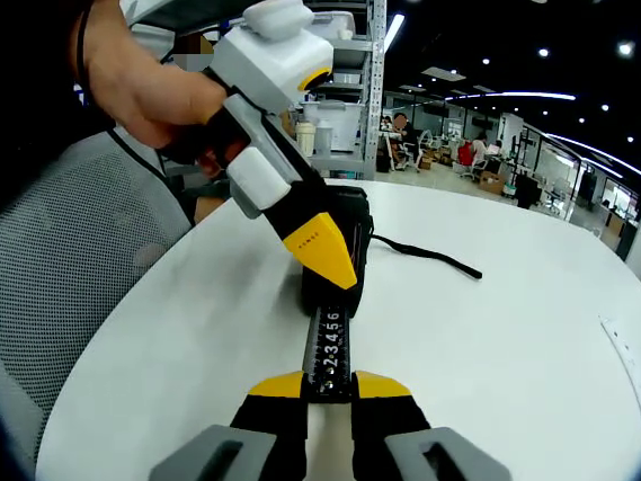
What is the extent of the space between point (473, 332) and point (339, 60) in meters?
1.41

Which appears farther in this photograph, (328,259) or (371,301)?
(371,301)

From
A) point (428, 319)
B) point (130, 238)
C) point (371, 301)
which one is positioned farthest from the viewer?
point (130, 238)

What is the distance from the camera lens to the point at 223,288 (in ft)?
0.65

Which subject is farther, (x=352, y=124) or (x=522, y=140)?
(x=522, y=140)

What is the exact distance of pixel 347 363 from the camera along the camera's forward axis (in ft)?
0.39

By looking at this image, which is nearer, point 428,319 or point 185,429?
point 185,429

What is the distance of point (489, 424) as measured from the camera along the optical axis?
8.4 centimetres

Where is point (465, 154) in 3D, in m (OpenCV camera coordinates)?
(3.022, -1.888, 4.147)

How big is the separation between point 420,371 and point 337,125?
1112mm

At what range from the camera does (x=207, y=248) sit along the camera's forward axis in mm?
262

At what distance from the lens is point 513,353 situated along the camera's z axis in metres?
0.13

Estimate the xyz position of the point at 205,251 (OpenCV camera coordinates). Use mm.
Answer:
(-134, 11, 255)

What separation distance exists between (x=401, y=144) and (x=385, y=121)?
58.7cm

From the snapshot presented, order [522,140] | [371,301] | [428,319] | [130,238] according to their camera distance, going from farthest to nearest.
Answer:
1. [522,140]
2. [130,238]
3. [371,301]
4. [428,319]

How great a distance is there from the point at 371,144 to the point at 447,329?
0.90 metres

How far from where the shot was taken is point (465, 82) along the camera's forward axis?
4023 mm

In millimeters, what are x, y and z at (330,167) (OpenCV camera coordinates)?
(40, -309, 971)

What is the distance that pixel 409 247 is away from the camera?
10.05 inches

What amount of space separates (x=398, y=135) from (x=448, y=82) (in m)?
2.96

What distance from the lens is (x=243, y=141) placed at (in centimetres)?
12.1

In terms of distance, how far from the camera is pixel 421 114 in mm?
5100

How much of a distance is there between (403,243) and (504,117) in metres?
6.92
